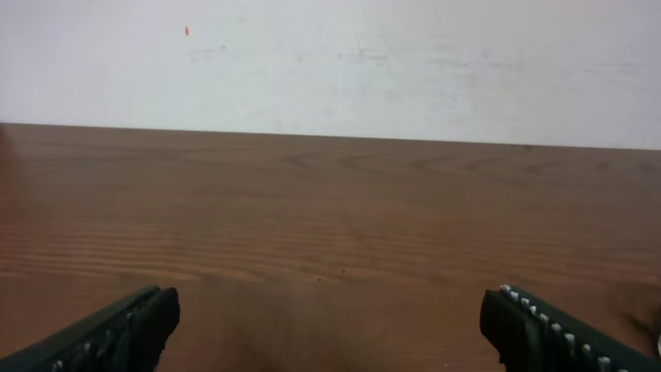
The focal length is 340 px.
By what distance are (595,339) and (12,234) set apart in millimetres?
473

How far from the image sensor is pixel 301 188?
45.2cm

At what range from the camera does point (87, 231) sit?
1.153 feet

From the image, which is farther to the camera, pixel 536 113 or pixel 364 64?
pixel 536 113

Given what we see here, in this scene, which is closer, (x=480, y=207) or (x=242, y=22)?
(x=480, y=207)

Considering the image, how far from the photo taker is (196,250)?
340 mm

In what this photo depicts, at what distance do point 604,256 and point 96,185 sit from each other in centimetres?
61.5

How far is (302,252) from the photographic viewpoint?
1.141 ft

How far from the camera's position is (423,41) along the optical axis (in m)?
0.530

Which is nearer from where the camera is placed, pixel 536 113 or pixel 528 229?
pixel 528 229

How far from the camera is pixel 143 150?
51.5 centimetres

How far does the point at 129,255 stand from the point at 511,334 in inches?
13.60

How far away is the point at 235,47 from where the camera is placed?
51.8cm

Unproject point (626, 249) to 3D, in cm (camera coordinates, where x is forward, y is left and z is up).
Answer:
(38.4, -33.9, -7.3)

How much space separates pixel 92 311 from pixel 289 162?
30.5 centimetres

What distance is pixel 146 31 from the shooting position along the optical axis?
502 millimetres

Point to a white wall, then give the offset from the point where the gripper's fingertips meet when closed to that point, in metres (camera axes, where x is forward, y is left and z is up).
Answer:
[331,62], offset (0.442, 0.003, 0.233)

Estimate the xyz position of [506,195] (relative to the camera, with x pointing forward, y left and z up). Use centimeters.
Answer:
(46.9, -24.3, -1.3)
